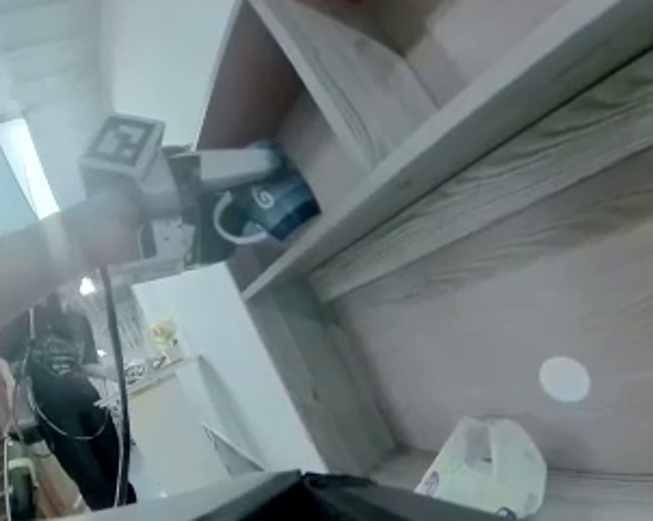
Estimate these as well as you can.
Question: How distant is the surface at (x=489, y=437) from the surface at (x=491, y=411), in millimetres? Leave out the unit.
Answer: 59

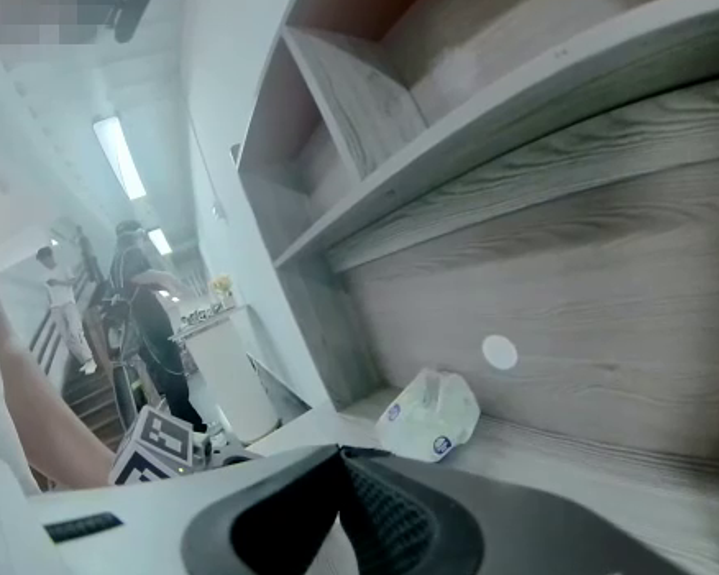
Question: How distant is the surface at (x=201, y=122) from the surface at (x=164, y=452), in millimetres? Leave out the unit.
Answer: 1716

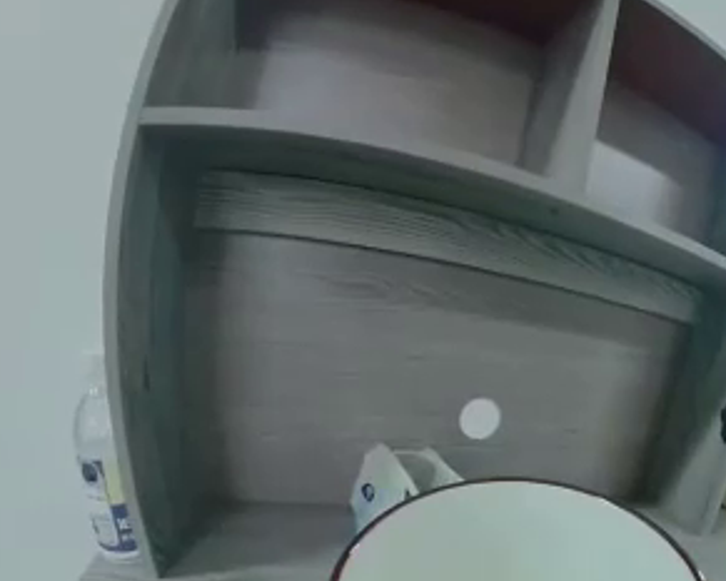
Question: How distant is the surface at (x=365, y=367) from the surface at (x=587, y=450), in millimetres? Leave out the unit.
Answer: 312

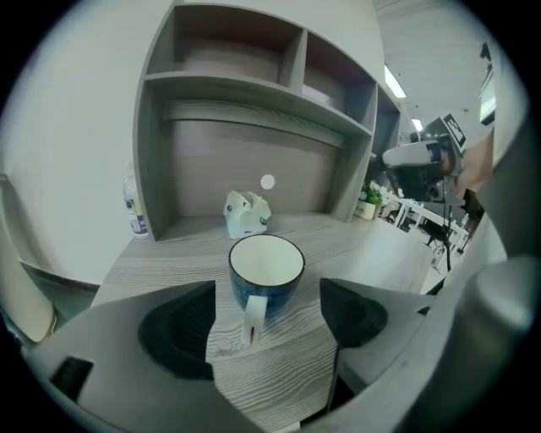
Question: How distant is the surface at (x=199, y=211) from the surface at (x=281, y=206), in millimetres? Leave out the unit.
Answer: 285

